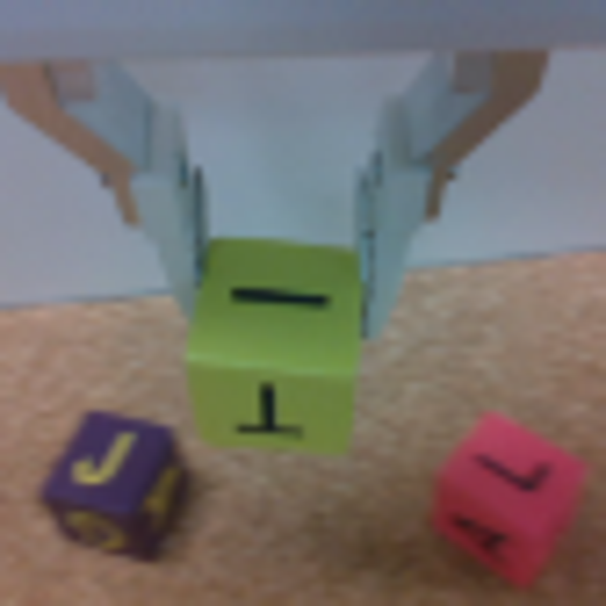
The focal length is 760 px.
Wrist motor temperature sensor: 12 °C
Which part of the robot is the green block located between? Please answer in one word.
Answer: Fingers
What's the depth to the purple block seen at (x=119, y=472)? Tell me briefly.
Answer: About 25.0 centimetres.
What depth would a depth sensor at the camera report for the point at (x=284, y=140)? Tell me briefly.
Answer: It's 31.1 centimetres away.
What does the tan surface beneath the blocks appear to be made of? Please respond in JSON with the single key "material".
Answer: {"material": "carpet"}
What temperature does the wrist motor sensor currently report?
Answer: 12 °C
Where along the depth axis is the point at (x=508, y=292), counting from the camera? Tell me briefly.
Answer: Maybe 34.8 centimetres.
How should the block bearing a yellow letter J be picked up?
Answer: Align the open jaws with two opposite side faces of the block and close them gently.
What's the camera depth reading for the small red cube seen at (x=501, y=479)? Tell me briefly.
Answer: That's 24.1 centimetres.
